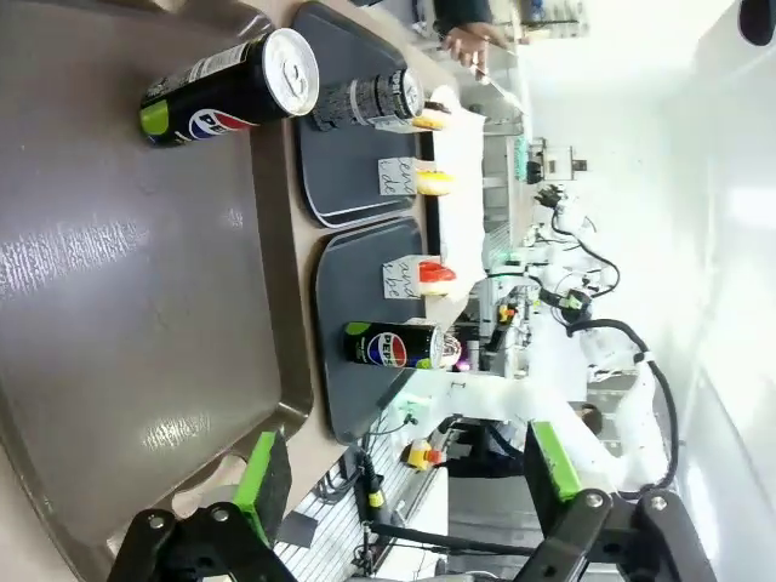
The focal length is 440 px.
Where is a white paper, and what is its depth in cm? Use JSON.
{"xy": [397, 172], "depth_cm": 59.3}
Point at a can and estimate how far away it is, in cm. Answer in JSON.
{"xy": [260, 81], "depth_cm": 19.4}
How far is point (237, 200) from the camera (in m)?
0.339
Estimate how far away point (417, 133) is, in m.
0.732
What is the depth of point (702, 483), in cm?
280.2
